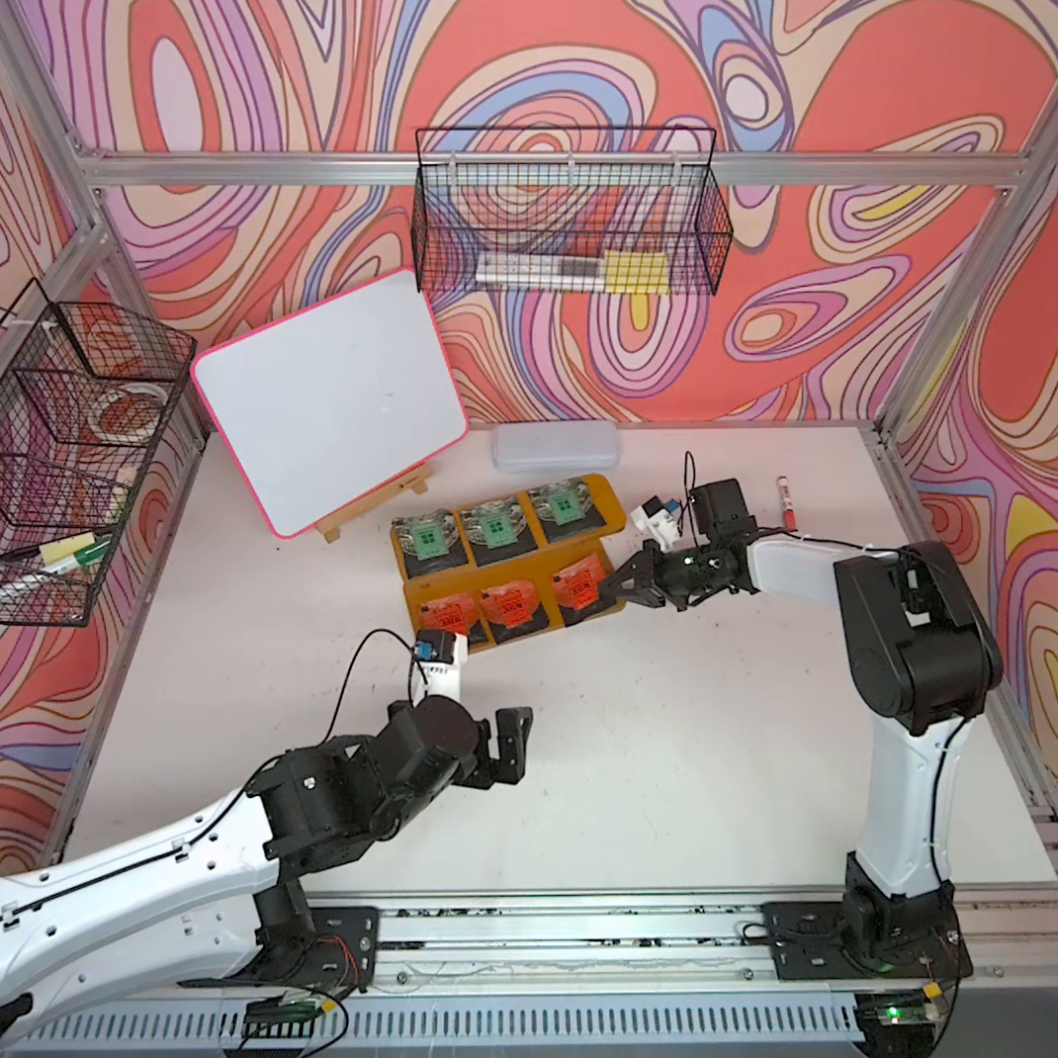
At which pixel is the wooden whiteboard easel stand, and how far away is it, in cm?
(330, 529), 104.2 cm
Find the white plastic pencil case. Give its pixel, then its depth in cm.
(533, 446), 120.7 cm
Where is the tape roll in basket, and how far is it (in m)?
(135, 411), 0.886 m
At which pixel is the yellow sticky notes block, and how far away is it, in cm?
(621, 268), 93.0 cm
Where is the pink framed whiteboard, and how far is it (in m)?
(298, 398), 0.914 m
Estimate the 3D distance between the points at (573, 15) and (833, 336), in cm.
61.9
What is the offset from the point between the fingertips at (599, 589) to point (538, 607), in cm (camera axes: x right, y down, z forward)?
-8.2, 2.6, 1.6
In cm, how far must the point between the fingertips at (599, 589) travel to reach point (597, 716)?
16.5
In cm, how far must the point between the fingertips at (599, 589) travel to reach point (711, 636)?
16.6
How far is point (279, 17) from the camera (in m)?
0.81
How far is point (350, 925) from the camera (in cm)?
75.2
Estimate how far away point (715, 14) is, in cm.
80.8
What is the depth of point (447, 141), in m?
0.92
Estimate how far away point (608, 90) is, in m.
0.87
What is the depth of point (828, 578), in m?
0.65
